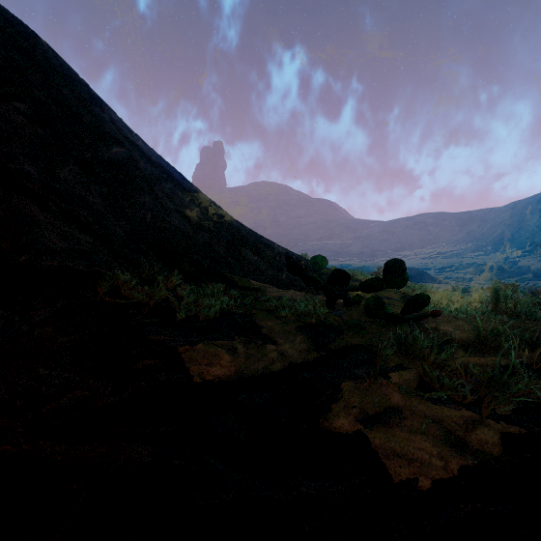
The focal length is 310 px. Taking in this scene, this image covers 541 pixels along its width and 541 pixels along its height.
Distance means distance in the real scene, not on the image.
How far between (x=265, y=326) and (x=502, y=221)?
9317 centimetres

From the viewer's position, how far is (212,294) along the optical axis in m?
2.62

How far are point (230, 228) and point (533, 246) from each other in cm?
7060

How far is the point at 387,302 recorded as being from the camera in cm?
484

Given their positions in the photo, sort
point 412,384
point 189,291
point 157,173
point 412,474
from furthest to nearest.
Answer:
1. point 157,173
2. point 189,291
3. point 412,384
4. point 412,474

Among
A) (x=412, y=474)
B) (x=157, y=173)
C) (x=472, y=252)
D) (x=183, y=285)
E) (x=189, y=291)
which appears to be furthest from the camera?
(x=472, y=252)

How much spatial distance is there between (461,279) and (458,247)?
3079cm

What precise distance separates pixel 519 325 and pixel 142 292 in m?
2.86

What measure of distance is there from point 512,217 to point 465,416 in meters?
90.7

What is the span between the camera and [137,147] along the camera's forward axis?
178 inches

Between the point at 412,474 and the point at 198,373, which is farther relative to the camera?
the point at 198,373

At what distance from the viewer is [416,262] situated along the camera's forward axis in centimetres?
7113

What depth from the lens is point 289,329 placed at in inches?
86.3

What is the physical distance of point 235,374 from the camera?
66.6 inches

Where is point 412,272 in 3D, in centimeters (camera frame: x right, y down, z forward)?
(1954, 36, 4315)

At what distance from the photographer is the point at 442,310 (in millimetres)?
3298

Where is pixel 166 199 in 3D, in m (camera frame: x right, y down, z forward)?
(-1.40, -0.95, 4.16)

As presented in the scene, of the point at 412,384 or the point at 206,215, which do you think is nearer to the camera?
the point at 412,384

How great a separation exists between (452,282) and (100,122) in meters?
48.1

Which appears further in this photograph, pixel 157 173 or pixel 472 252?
pixel 472 252

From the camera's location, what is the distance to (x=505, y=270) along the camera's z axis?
50.2m

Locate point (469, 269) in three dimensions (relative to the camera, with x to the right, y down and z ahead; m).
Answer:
(34.46, -0.21, 54.37)

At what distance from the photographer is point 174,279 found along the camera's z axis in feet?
8.81
